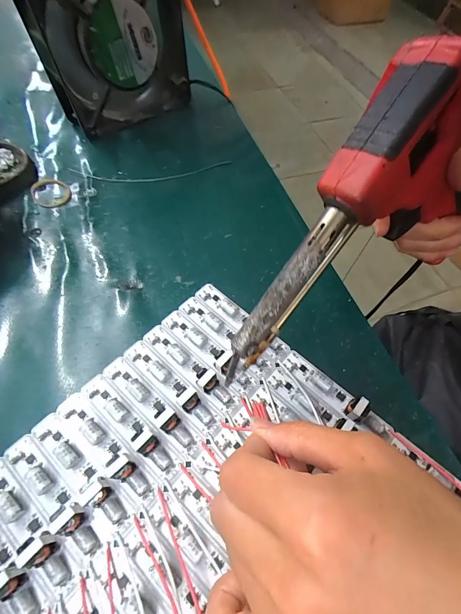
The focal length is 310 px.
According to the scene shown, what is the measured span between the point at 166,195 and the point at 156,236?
0.164ft

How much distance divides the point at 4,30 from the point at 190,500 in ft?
1.604

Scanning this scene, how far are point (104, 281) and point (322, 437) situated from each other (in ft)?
0.583

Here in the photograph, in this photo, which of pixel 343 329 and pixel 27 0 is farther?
pixel 27 0

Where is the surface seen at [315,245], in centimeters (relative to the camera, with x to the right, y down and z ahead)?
(4.2, -2.9, 14.8)

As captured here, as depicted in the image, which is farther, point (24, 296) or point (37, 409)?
point (24, 296)

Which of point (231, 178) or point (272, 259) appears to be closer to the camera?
point (272, 259)

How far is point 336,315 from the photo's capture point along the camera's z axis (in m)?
0.210

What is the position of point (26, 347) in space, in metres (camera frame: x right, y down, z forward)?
(-0.124, 0.026, 0.204)

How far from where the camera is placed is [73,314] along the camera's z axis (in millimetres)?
216

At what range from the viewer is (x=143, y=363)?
19.5 cm

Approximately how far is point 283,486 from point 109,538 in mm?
104

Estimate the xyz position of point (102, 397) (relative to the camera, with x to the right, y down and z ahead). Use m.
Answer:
(-0.072, 0.053, 0.184)

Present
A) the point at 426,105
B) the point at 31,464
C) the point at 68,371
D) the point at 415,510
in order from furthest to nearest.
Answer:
the point at 68,371 > the point at 31,464 > the point at 426,105 > the point at 415,510

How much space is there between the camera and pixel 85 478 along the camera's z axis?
0.163 m

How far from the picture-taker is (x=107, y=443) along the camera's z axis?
172 millimetres

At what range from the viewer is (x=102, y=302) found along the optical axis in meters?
0.219

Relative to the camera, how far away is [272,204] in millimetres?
271

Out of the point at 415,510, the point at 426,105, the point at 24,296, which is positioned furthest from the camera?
the point at 24,296

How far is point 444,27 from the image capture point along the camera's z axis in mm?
1690

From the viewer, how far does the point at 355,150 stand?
5.41 inches

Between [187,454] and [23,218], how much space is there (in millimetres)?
226

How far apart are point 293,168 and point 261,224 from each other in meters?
1.322
